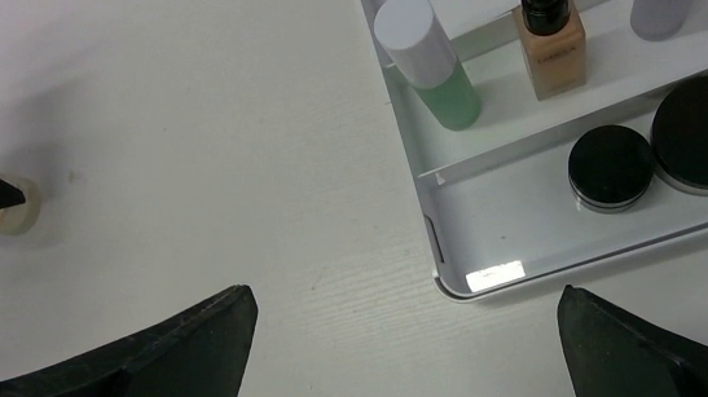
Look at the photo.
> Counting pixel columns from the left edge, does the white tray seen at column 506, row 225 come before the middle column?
no
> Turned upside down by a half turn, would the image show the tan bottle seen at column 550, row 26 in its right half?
no
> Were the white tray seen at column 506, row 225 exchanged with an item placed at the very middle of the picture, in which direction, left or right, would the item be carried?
right
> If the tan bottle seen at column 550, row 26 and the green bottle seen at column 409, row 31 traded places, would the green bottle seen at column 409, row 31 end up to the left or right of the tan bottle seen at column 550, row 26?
right
